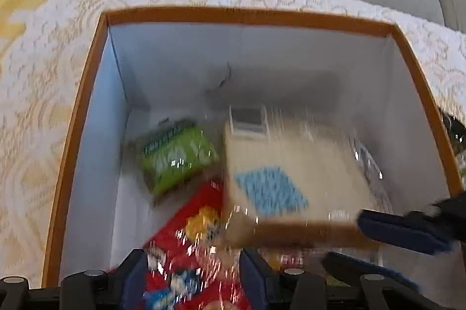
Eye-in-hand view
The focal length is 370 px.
Depth estimate for the wrapped bread loaf @ [279, 186], please. [mm] A rough figure will do.
I'd estimate 220 mm.
How wide must the gripper open to fit around the green packet @ [178, 156] (mm)? A rough figure will do.
Somewhere near 54 mm.
Which would the camera see as farther away: the red snack bag @ [190, 264] or the dark packet @ [464, 144]?
That's the dark packet.
How far off is the box @ [72, 156] from the wrapped bread loaf @ [279, 186] (mm)? A rough figure will do.
About 121 mm apart.
